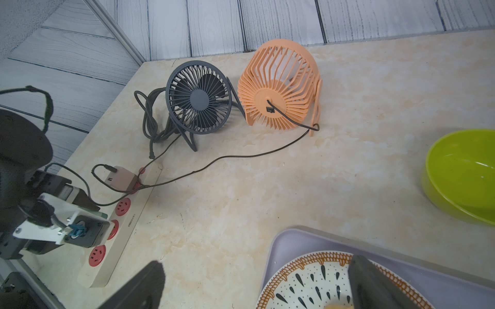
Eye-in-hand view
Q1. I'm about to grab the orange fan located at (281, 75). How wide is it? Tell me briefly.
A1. I'd say 14.4 cm.

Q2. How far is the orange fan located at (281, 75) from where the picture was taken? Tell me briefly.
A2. I'd estimate 28.3 cm.

